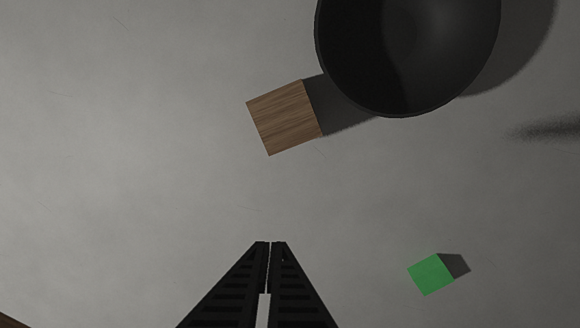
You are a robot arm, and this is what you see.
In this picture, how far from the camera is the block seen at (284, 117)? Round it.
About 23 centimeters
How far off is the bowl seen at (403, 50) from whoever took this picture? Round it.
About 26 centimeters
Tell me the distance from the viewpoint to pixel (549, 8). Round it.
About 24 centimeters
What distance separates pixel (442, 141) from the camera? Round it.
About 28 centimeters
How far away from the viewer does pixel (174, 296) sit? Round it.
About 35 centimeters
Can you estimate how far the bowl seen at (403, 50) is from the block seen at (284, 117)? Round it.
About 12 centimeters
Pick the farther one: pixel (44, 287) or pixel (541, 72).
Pixel (44, 287)
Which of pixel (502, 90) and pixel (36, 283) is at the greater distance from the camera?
Pixel (36, 283)
